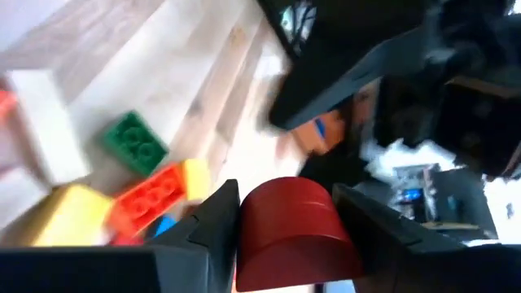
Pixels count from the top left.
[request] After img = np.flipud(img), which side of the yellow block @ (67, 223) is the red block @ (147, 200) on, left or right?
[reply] right
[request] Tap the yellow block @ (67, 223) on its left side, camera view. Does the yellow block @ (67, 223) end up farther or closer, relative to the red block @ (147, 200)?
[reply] closer
